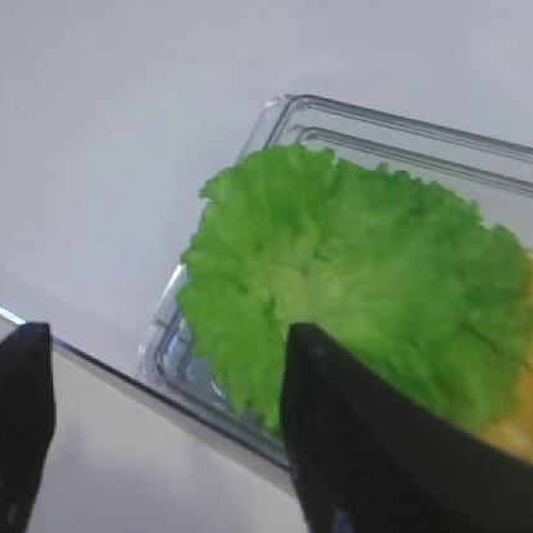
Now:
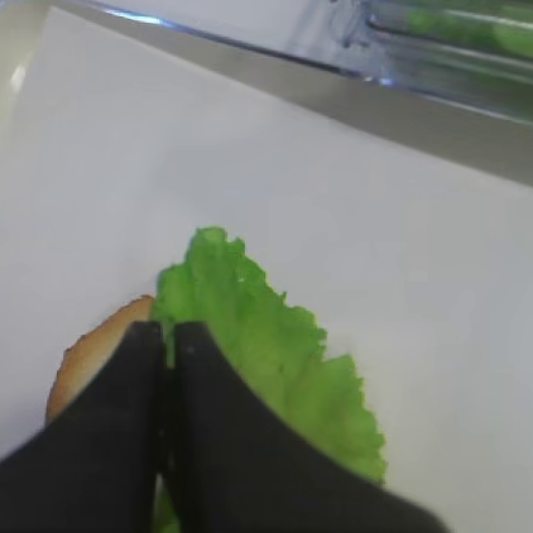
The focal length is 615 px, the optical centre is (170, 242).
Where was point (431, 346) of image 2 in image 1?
out of view
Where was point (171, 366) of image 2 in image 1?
on the gripper
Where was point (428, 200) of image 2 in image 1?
[243, 508]
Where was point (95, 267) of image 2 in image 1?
out of view
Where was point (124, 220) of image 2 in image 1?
hidden
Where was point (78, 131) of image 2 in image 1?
out of view
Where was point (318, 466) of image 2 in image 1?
on the gripper
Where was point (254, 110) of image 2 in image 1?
[123, 412]
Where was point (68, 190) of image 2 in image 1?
out of view
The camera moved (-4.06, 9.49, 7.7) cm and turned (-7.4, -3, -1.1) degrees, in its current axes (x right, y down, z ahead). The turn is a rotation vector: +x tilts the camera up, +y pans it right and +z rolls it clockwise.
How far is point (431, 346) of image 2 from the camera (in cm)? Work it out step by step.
Match in image 1: out of view, so can't triangulate
Depth: about 19.0 cm
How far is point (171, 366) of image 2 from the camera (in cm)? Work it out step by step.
Match in image 1: it moves with the camera, so can't triangulate
Depth: about 11.0 cm
